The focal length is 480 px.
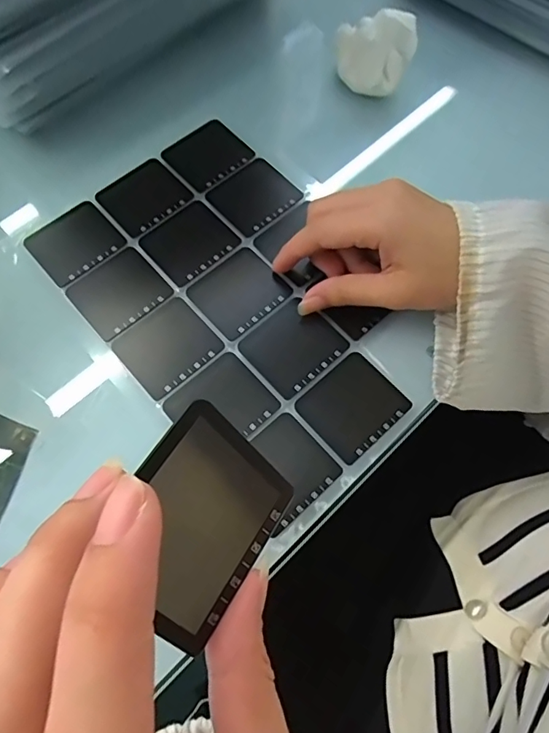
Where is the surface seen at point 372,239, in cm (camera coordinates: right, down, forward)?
(5.5, -7.2, 27.3)

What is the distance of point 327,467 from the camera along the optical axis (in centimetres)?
27.9

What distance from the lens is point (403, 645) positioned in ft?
1.143

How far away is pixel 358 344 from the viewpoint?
1.015 ft

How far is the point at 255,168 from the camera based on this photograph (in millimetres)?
361

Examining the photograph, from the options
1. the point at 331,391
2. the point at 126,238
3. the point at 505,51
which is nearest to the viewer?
the point at 331,391

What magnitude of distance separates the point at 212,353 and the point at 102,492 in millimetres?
196

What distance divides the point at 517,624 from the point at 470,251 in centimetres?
22.7

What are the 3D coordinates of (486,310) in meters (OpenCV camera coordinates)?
(0.115, -0.031, 0.263)

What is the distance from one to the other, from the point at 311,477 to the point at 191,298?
13.9 cm

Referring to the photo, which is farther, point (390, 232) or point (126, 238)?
point (126, 238)

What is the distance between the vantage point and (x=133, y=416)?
29.3cm

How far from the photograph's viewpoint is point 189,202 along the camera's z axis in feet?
1.141

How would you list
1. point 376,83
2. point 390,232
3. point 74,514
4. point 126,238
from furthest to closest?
point 376,83 → point 126,238 → point 390,232 → point 74,514

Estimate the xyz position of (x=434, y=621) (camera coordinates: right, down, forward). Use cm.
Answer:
(11.0, 17.5, 33.2)

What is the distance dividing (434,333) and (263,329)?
0.109 m

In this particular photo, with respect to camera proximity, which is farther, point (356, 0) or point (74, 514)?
point (356, 0)

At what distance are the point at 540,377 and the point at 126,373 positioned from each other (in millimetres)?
261

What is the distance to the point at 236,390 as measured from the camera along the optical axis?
296mm

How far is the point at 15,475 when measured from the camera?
27.9 cm

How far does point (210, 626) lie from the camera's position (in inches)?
5.44

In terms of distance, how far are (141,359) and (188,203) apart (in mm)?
123

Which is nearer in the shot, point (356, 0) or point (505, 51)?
point (505, 51)
